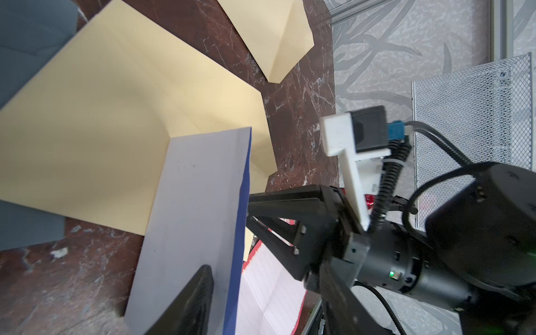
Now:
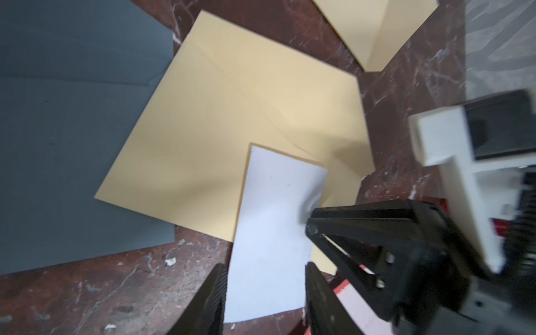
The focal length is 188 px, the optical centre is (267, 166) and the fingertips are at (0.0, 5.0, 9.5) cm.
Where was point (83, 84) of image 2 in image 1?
out of view
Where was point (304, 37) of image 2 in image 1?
[217, 40]
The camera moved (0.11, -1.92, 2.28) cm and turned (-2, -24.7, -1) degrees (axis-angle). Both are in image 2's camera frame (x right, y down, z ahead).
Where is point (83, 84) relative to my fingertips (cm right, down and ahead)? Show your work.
Same point in image 1: out of view, so can't triangulate
Depth by eye ≈ 10.0 cm
Right of the camera ≈ -9.7 cm
Down from the camera ≈ -4.1 cm
From the fingertips = (right, down, depth) - fingertips = (-9.7, -4.1, 10.0) - (0.0, 5.0, 9.5) = (-9.7, -9.1, 0.5) cm
Between the fingers? no
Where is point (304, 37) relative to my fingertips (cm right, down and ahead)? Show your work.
Same point in image 1: (217, 40)
Lens distortion: small
Without the rotation = (217, 40) rotated by (2, 24.7, 1) degrees = (302, 32)
Parallax in y = 32 - 37 = -5 px, too small to triangulate
Depth by eye ≈ 18.0 cm
Right of the camera ≈ 3.6 cm
Down from the camera ≈ -11.5 cm
From the fingertips = (right, down, depth) - fingertips = (3.6, -11.5, 18.0) - (0.0, 5.0, 9.5) = (3.6, -16.5, 8.5) cm
Between the fingers? no
